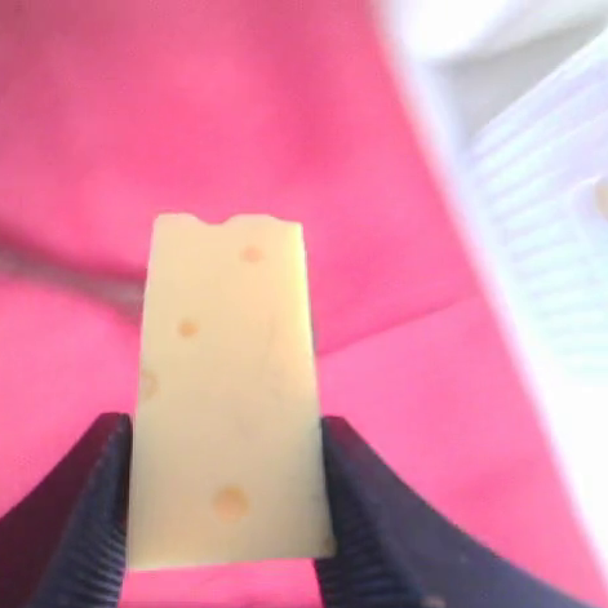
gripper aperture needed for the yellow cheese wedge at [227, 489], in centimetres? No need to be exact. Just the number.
3
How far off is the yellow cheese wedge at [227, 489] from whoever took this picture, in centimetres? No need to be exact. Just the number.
10
